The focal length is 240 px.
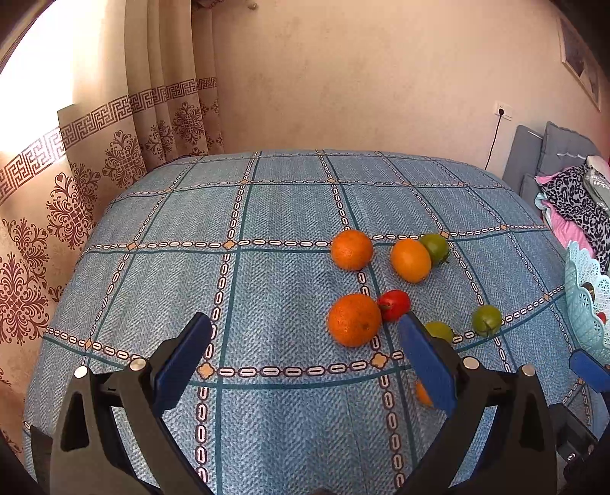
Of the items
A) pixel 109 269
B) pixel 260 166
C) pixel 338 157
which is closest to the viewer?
pixel 109 269

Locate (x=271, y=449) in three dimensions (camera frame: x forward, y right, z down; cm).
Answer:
(10.5, -1.9, 12.3)

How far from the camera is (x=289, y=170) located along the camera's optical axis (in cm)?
35.8

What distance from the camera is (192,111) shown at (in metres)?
0.560

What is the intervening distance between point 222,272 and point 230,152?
997 mm

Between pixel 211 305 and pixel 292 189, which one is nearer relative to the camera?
pixel 211 305

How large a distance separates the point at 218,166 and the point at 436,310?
0.389 m

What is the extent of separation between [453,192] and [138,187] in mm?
535

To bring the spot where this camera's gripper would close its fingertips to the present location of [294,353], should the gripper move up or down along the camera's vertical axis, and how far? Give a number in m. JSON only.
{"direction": "down", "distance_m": 0.039}

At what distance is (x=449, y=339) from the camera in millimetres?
138

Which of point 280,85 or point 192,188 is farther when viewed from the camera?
point 280,85

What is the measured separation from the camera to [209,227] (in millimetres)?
249

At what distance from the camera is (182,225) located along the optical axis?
24.9 centimetres

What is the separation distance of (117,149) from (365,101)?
38.20 inches

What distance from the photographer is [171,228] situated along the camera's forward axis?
24.7 cm

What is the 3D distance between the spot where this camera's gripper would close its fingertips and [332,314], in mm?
33

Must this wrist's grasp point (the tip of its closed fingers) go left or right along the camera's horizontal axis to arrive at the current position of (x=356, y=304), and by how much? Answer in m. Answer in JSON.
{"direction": "right", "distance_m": 0.037}

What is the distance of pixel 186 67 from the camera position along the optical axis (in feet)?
1.510

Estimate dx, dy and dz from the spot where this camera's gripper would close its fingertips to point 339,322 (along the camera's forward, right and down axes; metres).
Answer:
(0.018, 0.025, 0.013)

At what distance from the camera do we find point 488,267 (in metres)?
0.213

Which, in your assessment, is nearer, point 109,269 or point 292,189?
point 109,269

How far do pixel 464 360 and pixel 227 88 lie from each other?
112.9 cm

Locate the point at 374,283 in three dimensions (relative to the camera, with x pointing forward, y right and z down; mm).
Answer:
(205, 66, 30)

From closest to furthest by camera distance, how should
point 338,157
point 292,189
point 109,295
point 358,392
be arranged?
point 358,392 → point 109,295 → point 292,189 → point 338,157

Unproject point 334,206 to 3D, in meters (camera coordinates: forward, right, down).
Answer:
(0.285, 0.040, -0.054)

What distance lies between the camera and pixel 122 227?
24.8 centimetres

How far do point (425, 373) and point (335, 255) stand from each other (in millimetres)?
141
